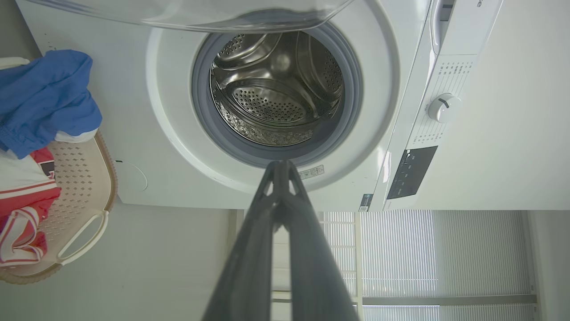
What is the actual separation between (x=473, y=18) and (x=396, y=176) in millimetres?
343

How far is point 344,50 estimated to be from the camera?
0.394 meters

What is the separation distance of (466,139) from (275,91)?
606 millimetres

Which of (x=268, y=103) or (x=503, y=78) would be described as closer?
(x=503, y=78)

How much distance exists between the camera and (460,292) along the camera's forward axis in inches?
62.65

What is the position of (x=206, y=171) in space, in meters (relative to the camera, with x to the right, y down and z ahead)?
(-0.190, 0.042, 0.548)

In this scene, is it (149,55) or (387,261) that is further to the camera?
(387,261)

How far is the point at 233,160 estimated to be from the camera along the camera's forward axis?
543 mm

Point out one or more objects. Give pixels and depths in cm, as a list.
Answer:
- washing machine door (192, 14): 36.8 cm

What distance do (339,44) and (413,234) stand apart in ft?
6.124

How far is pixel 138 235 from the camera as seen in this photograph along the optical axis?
744 millimetres

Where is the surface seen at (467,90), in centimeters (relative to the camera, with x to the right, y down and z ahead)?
(37.4, -12.9, 42.7)

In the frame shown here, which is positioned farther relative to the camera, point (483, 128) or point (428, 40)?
point (483, 128)

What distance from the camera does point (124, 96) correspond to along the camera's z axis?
1.436 feet

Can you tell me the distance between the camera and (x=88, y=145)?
0.414 m

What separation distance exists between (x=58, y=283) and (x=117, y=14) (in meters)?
0.591

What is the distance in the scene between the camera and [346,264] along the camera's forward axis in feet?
5.649

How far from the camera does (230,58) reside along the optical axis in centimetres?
76.0
